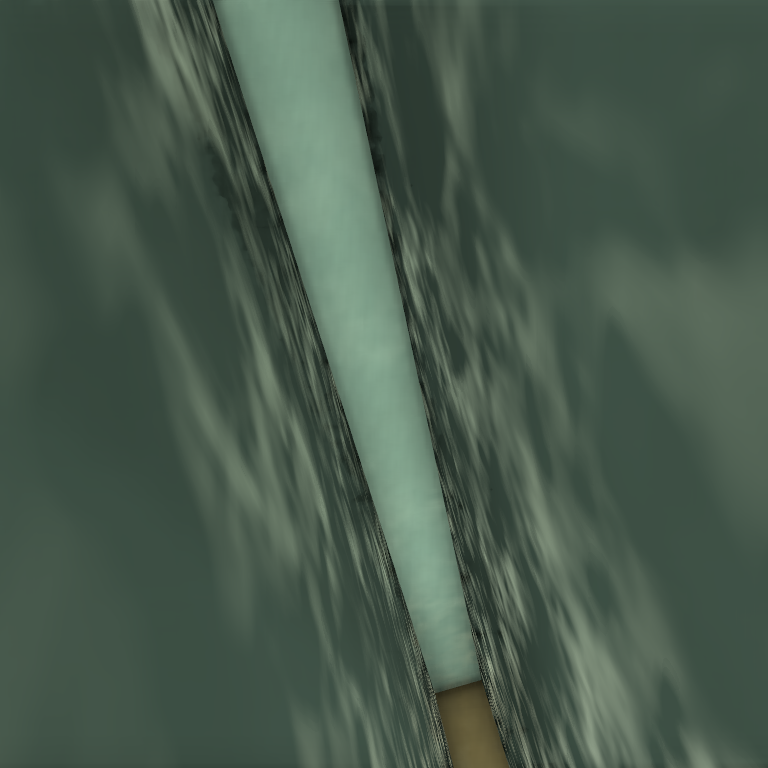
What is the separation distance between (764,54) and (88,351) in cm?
8.1

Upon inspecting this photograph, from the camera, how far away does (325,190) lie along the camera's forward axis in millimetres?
498

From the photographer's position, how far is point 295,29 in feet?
1.400

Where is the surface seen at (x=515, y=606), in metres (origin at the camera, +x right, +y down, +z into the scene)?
(0.079, 0.133, 0.378)

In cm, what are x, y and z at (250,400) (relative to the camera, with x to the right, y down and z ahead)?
(-3.5, 0.4, 16.5)

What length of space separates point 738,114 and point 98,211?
0.084m

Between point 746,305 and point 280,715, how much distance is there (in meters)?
0.100

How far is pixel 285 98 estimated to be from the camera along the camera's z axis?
45.2 centimetres

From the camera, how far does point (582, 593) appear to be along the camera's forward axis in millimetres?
207

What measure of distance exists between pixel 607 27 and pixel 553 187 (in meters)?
0.041

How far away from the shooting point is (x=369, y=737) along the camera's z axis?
0.685 ft

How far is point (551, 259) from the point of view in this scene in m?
0.148

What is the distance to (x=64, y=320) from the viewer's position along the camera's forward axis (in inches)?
2.79

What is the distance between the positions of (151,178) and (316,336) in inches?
15.52

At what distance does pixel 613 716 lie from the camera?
0.211m

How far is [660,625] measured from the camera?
0.143m

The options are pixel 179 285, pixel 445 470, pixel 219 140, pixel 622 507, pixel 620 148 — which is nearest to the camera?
pixel 620 148

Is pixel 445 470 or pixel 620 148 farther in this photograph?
pixel 445 470

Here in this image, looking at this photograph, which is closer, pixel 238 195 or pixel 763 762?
pixel 763 762

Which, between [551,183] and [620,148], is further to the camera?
[551,183]

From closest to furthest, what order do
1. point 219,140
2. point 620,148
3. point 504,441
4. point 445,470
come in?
1. point 620,148
2. point 219,140
3. point 504,441
4. point 445,470

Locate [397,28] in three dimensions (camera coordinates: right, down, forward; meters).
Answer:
(0.005, -0.142, 0.253)
